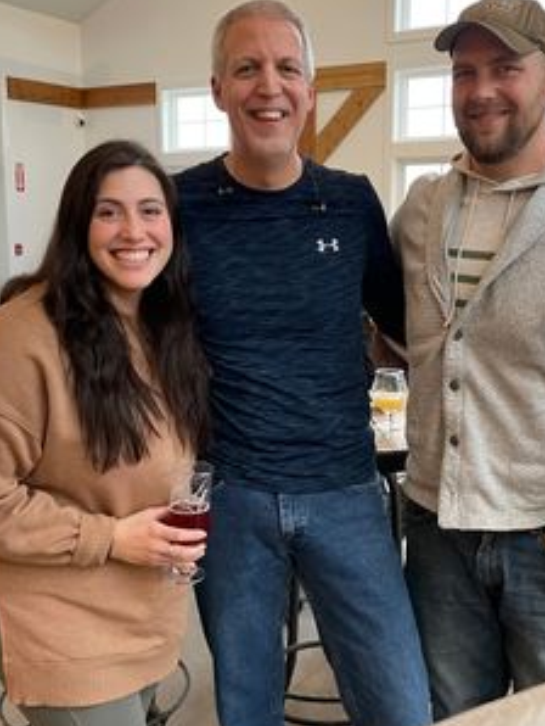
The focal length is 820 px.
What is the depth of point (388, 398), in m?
2.514
